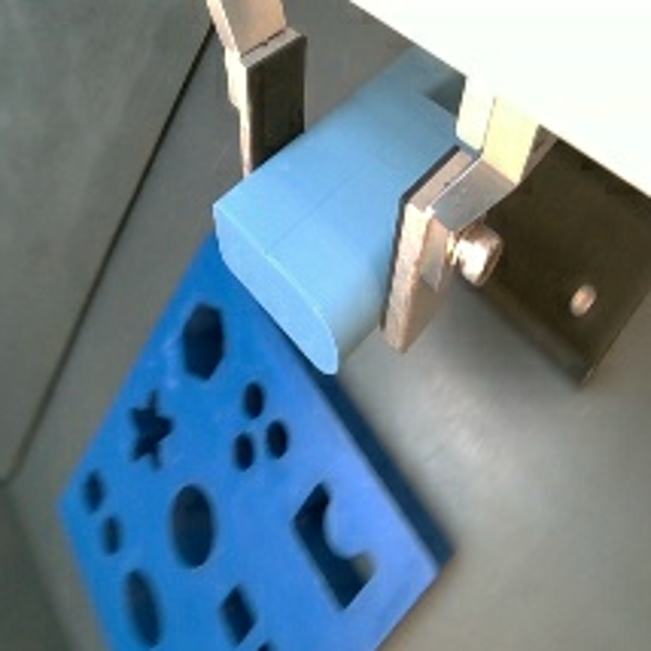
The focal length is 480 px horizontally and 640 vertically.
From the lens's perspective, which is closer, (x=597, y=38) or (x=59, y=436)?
(x=597, y=38)

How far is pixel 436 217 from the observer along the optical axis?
10.9cm

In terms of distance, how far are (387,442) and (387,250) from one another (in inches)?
7.86

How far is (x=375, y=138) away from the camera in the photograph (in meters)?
0.162

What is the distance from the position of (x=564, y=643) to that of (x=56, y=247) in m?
0.469

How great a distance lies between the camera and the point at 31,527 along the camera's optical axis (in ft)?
1.565

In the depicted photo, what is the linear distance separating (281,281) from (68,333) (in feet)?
1.365

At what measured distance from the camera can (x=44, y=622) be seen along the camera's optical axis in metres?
0.430

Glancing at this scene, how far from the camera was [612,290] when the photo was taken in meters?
0.269

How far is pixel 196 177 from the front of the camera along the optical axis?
0.424 meters

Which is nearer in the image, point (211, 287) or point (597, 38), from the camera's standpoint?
point (597, 38)

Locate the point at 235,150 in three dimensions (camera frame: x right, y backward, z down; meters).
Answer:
(-0.077, -0.406, -0.112)

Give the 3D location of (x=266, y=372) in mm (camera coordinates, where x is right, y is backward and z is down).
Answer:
(-39, -311, 23)

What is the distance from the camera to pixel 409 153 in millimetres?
158

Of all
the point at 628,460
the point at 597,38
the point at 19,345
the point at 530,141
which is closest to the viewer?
the point at 597,38

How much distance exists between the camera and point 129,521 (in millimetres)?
352

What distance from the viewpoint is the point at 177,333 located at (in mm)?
349

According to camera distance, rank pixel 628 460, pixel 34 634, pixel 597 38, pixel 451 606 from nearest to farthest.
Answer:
1. pixel 597 38
2. pixel 628 460
3. pixel 451 606
4. pixel 34 634

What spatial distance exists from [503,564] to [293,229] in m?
0.224

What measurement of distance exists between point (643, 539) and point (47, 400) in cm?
51.7

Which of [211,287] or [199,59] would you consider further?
[199,59]

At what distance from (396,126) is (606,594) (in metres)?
0.227

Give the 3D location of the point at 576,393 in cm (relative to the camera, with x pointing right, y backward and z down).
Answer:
(14.4, -27.8, 3.0)
